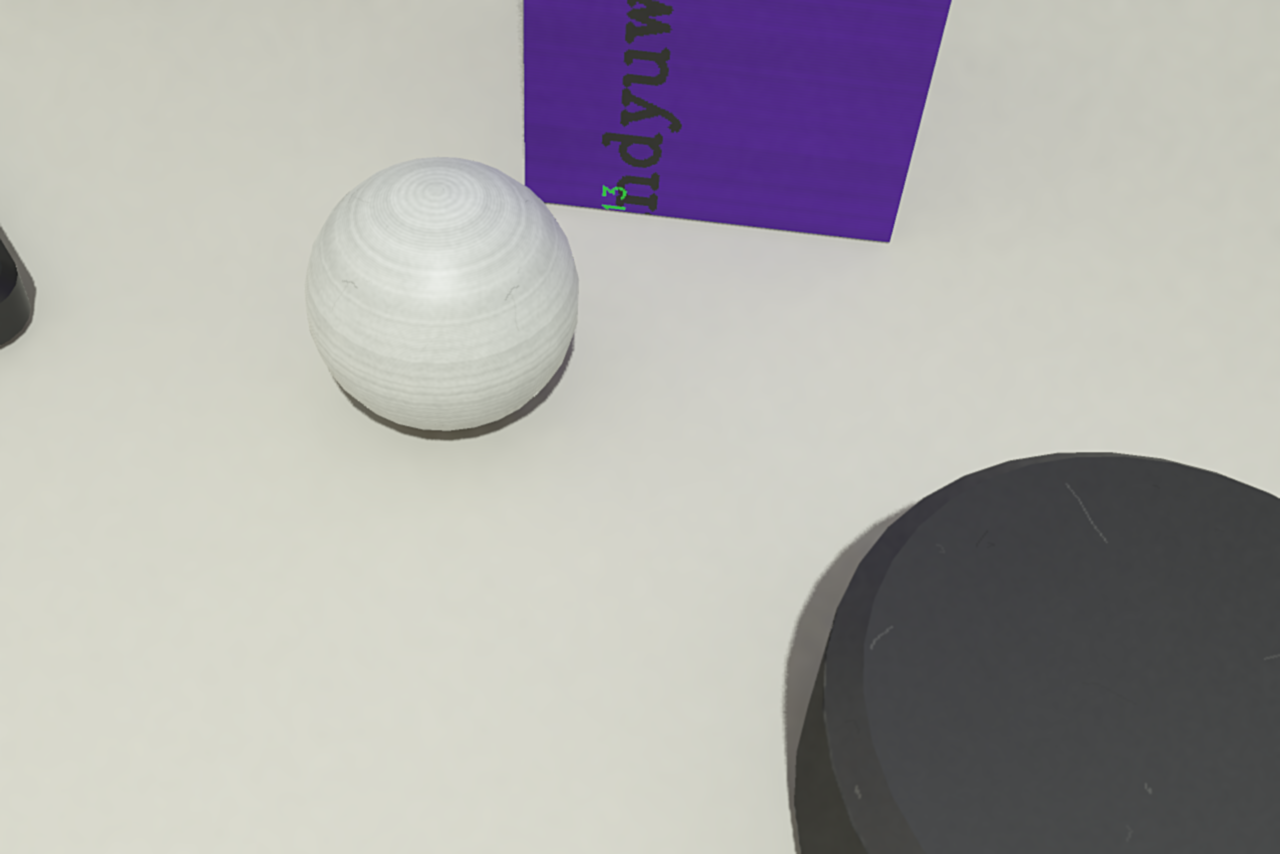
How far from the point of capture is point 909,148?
25.6 centimetres

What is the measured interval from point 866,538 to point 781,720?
0.036m

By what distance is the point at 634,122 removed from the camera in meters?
0.259

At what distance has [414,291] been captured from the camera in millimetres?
208

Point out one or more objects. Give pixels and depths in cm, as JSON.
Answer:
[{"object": "ball", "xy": [441, 293], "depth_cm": 20.8}]

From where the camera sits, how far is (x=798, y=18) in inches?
9.40

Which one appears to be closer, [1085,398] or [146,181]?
[1085,398]

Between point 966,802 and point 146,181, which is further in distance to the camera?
point 146,181

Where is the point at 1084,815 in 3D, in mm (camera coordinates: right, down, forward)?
(50, 44, 164)

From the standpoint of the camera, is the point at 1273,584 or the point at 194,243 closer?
the point at 1273,584

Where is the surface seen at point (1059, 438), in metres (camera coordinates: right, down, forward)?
(0.071, 0.002, 0.246)

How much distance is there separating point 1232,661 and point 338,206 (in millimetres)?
140

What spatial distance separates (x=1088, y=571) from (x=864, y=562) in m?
0.028

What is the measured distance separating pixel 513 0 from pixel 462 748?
17.9 cm

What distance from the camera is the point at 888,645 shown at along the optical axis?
17.7 cm

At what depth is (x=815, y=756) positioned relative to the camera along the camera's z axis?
181 mm

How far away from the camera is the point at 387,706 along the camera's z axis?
0.207m

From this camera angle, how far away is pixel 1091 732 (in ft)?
0.561
